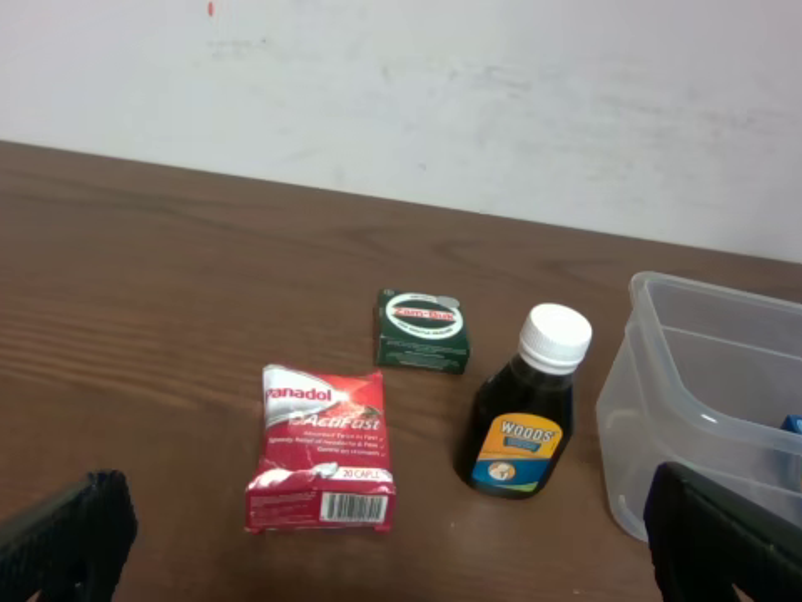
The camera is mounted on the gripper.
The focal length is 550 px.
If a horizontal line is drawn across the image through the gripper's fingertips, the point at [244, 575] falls below it.
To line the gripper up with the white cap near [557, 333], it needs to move 8cm to the right.
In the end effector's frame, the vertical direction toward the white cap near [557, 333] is down.
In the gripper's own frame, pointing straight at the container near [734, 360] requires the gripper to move down.
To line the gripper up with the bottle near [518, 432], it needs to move 7cm to the right.
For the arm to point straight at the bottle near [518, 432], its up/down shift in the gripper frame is 10cm down.
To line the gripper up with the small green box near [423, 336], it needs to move 3cm to the right.
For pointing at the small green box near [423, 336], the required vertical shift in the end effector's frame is down.
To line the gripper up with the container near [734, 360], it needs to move 23cm to the right.
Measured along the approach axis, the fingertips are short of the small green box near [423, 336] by 25cm.
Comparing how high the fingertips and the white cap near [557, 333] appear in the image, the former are lower.
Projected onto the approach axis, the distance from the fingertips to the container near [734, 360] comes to 23cm.
